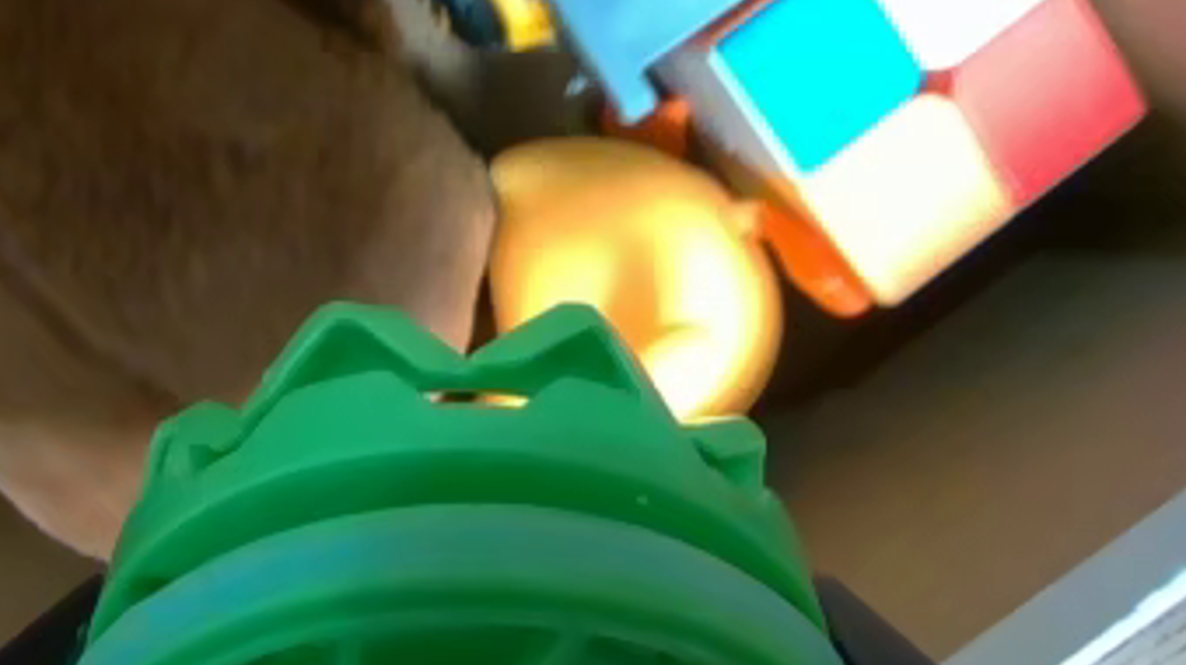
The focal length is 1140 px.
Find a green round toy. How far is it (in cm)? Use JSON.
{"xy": [456, 652], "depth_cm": 6.6}
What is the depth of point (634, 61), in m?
0.15
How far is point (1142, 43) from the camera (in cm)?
16.4
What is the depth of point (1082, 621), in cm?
13.0
